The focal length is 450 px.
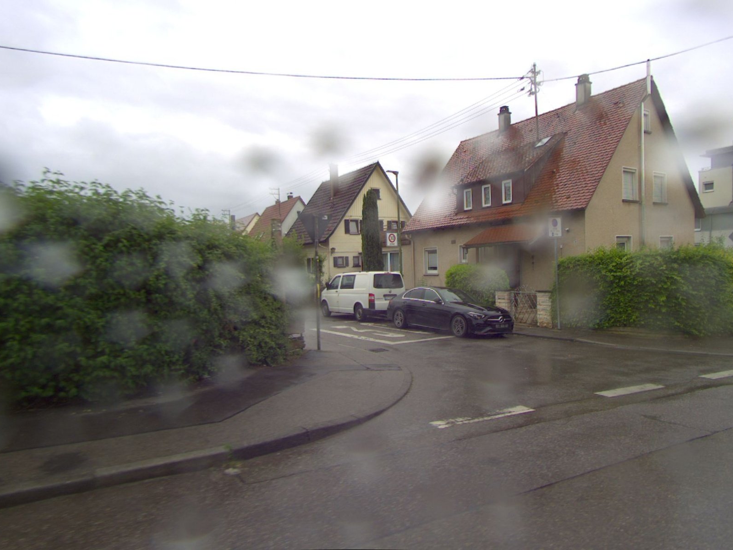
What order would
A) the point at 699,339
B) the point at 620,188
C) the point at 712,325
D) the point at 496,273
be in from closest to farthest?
the point at 699,339 → the point at 712,325 → the point at 496,273 → the point at 620,188

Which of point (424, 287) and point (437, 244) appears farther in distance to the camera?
point (437, 244)

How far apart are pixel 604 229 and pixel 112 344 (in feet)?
57.2

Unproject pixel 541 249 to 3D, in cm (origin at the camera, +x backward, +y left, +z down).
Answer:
(-1804, -694, -97)

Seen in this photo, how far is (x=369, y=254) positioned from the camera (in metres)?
24.0

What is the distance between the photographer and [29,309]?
4315 millimetres

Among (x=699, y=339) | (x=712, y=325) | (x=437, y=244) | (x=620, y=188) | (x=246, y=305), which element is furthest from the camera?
(x=437, y=244)

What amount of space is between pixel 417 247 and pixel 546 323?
35.3ft

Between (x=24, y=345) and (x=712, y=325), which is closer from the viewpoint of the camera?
(x=24, y=345)

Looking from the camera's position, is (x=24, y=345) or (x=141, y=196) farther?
(x=141, y=196)

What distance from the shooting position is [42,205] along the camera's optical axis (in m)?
4.40

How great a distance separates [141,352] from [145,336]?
18 centimetres

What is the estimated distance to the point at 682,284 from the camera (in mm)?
12349

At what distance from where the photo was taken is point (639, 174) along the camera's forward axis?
18723mm

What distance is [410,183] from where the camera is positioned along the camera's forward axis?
2033 centimetres

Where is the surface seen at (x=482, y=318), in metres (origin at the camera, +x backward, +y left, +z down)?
(-13.12, -3.35, 1.22)

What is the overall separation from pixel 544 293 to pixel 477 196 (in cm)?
758

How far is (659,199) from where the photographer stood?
19826 mm

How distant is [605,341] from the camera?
11985mm

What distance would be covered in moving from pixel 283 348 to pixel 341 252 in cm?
2521

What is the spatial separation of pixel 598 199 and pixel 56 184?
17.4 meters

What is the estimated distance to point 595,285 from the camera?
43.2 ft

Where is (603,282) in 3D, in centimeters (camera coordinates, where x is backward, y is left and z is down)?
(-1309, -680, 20)
